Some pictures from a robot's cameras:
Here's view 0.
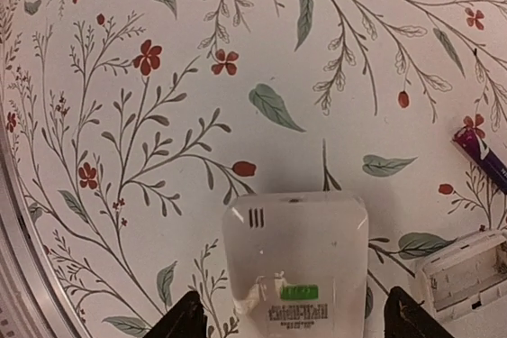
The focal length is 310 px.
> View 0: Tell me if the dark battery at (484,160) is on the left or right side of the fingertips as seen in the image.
Right
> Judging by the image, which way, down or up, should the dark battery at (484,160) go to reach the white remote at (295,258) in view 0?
Down
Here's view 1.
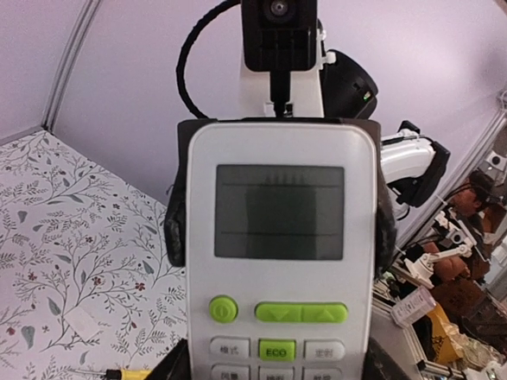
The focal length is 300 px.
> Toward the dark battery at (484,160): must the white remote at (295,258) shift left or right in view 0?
Right
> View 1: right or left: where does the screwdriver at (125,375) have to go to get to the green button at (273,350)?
Right
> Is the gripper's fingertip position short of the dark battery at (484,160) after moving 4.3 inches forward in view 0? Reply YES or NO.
NO
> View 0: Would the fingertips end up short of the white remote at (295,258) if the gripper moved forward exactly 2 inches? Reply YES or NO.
NO
